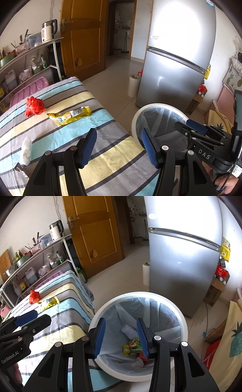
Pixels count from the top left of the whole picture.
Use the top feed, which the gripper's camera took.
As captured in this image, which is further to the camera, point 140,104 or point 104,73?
point 104,73

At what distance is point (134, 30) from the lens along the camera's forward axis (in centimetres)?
175.9

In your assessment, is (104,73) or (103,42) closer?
(103,42)

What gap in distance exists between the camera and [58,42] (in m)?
0.76

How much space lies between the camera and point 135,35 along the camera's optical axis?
72.92 inches

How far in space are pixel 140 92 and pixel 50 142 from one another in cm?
79.4

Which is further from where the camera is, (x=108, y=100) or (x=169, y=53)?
(x=108, y=100)

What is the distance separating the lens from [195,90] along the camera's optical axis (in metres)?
0.51

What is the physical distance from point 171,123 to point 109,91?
912 mm

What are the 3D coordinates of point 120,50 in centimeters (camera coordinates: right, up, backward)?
(0.9, 190.7, -280.0)

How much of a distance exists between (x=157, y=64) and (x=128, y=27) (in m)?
3.30

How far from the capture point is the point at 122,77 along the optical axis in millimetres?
1475

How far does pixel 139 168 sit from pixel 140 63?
2.52 m

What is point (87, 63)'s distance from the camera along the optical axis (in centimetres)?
121.8

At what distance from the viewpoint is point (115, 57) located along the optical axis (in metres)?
2.45

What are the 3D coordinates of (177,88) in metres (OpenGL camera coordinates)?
(0.435, 0.129, -0.590)

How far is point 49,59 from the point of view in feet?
2.80

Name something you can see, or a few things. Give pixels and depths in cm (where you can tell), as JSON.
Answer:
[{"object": "bench", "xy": [106, 163], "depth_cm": 14.4}, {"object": "silver fridge", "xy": [178, 57], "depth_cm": 47.7}, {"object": "wooden door", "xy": [84, 37], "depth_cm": 93.5}, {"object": "yellow snack wrapper", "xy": [71, 115], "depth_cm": 18.6}, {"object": "white wad", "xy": [26, 150]}, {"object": "crumpled red plastic bag", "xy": [34, 106]}]
